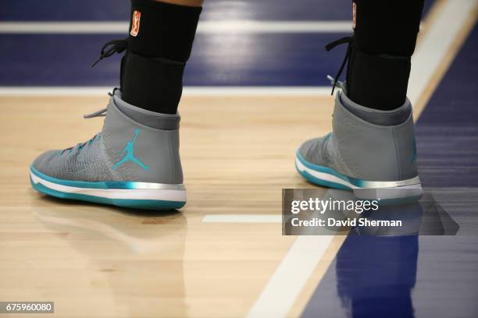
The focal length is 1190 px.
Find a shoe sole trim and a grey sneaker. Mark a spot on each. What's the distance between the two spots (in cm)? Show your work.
Shoe sole trim: at (111, 193), depth ≈ 233.5 cm
Grey sneaker: at (119, 161), depth ≈ 233.3 cm
Difference across the image ≈ 6.5 cm
Depth difference = 233.5 − 233.3 = 0.2 cm
Straight-line distance = √(difference across the image² + depth difference²) = √(6.5² + 0.2²) = 6.5 cm
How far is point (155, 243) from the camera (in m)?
2.17
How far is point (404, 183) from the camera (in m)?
2.36
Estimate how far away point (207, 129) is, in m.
2.92
